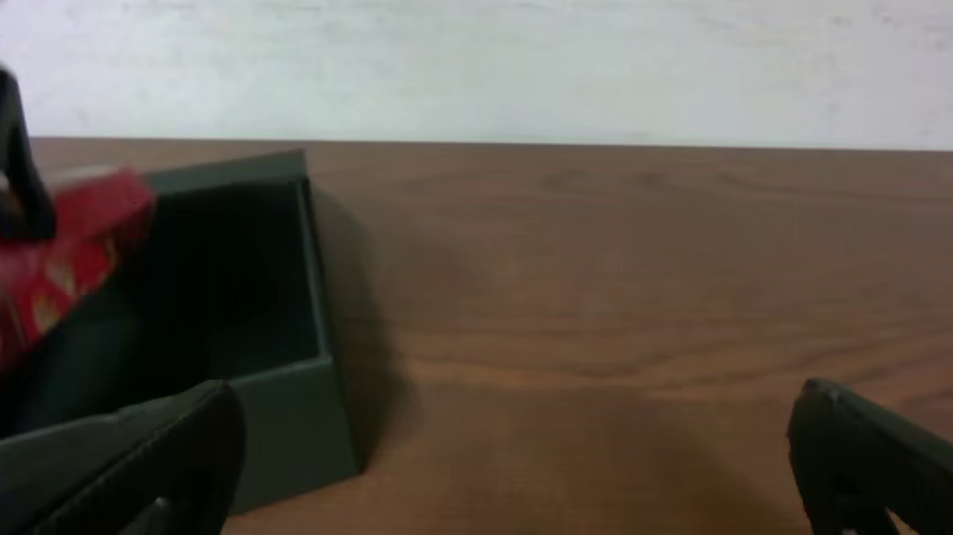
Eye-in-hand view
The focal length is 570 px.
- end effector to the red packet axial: 0.125 m
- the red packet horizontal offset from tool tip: Left: 0.198 m
